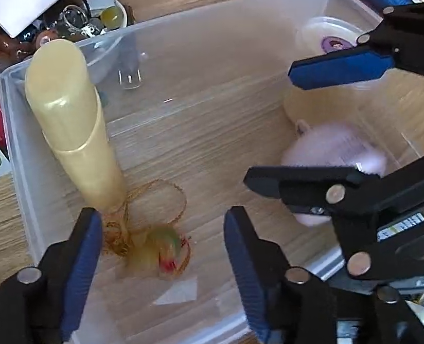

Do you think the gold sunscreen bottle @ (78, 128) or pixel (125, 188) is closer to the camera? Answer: gold sunscreen bottle @ (78, 128)
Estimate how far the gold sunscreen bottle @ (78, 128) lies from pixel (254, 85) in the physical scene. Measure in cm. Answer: 17.3
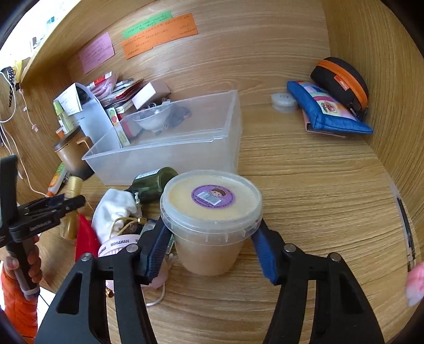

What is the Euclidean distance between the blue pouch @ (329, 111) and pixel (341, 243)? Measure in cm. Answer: 19.1
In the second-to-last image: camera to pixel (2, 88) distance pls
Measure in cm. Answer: 13.2
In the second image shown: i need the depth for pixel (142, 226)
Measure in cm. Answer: 16.3
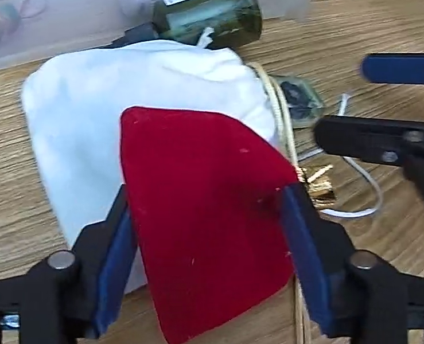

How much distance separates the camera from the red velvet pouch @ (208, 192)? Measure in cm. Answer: 11.6
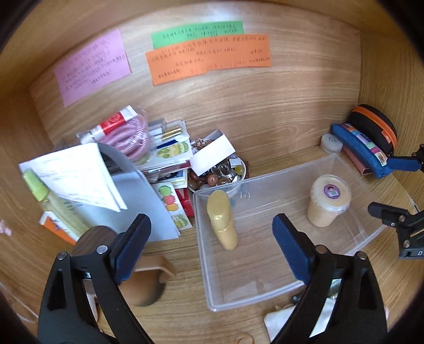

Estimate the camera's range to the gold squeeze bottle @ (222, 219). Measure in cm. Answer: 16.5
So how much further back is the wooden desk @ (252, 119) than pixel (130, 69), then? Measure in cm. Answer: 10.4
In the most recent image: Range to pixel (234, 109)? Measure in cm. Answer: 28.5
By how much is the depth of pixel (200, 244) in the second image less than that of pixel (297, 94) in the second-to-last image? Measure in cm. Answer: 9.3
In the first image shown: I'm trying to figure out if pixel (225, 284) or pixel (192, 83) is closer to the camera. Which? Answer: pixel (225, 284)
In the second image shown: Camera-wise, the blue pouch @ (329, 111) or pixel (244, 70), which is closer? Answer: blue pouch @ (329, 111)
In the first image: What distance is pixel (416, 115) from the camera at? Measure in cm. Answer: 26.2
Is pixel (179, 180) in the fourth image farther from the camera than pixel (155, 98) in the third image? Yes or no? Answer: yes
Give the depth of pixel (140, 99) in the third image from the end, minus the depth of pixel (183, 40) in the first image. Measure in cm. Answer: 15.0
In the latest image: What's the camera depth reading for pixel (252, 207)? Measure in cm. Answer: 27.9
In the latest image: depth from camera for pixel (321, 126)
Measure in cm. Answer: 34.2
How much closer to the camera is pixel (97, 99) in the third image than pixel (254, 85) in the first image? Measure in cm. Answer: 11.4
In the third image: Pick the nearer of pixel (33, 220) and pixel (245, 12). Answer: pixel (33, 220)
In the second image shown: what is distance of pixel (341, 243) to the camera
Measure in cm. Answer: 11.3
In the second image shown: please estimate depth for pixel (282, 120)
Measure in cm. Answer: 29.8
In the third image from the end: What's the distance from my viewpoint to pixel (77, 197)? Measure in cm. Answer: 18.9
